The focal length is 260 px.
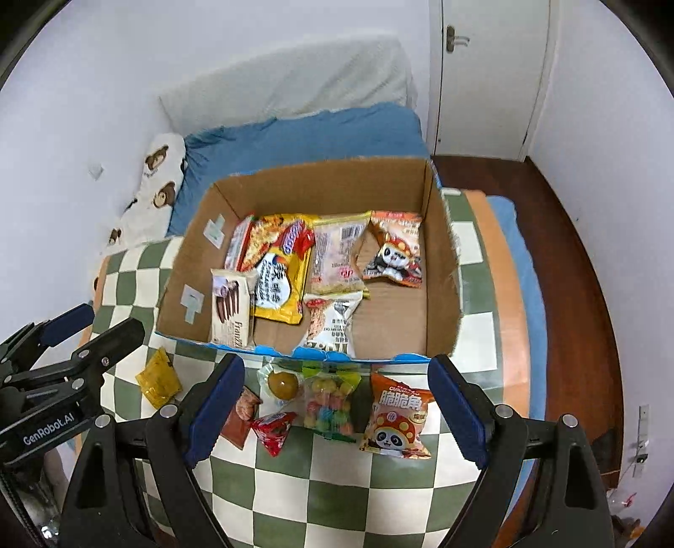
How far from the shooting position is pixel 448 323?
0.230 metres

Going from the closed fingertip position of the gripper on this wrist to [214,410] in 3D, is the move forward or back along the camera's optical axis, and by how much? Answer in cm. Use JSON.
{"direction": "back", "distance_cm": 5.2}

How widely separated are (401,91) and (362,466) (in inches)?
65.43

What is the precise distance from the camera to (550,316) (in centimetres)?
102.7

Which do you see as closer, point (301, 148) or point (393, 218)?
point (393, 218)

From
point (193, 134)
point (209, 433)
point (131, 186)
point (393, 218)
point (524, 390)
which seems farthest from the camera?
point (193, 134)

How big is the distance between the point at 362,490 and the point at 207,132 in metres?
1.829

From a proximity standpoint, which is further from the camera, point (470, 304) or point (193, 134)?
point (193, 134)

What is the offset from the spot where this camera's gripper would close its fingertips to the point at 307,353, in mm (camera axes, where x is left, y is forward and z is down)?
(25, 88, 22)

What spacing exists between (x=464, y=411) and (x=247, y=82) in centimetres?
168.7

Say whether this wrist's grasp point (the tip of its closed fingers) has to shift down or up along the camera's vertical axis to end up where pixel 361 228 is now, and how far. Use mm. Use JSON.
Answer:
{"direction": "up", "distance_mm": 110}

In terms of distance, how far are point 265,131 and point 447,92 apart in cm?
115.4

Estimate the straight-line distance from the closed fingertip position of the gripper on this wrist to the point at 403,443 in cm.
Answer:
18.0

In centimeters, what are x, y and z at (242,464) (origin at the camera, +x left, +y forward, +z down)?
(12.8, 27.9, 24.5)

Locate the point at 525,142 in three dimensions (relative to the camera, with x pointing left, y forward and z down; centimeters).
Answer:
(-148.0, 138.1, -111.4)

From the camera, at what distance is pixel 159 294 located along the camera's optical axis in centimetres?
39.3

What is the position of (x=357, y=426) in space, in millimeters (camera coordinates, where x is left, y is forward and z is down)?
(-26, 278, 168)

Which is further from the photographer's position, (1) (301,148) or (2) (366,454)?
(1) (301,148)

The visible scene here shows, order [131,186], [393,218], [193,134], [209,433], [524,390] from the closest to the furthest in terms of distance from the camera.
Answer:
[209,433] → [524,390] → [393,218] → [131,186] → [193,134]

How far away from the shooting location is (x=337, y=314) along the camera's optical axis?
0.994ft

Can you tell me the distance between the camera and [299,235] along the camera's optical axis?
1.198 ft

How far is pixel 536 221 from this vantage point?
1294 millimetres

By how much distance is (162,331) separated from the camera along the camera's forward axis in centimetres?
27.2

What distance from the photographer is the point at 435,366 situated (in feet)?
0.331

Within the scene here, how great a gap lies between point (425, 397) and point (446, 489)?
140 mm

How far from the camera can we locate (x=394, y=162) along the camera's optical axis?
301 millimetres

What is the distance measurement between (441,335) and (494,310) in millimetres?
107
